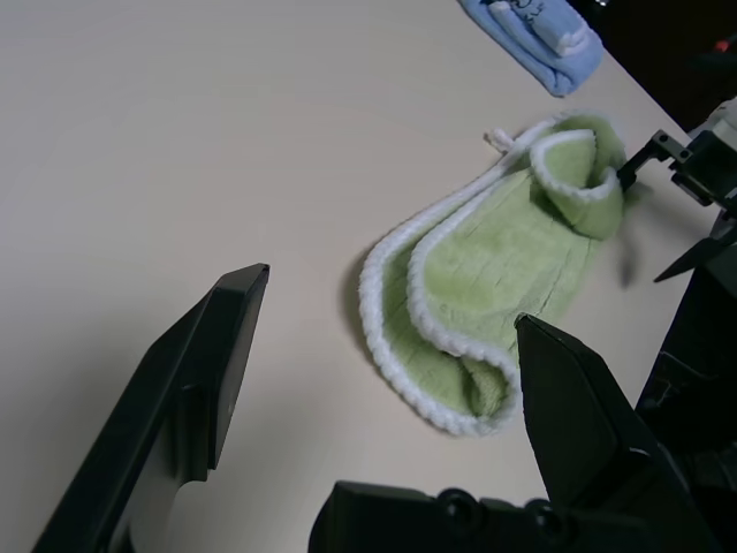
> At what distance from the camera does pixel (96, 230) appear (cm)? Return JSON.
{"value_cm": 20.7}
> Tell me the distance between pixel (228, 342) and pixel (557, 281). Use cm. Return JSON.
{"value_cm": 27.0}
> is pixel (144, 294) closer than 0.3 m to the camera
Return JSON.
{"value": true}
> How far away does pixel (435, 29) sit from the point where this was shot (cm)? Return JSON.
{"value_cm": 44.6}
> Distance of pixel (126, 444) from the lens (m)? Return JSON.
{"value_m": 0.064}
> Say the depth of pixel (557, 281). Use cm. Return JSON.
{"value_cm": 30.7}
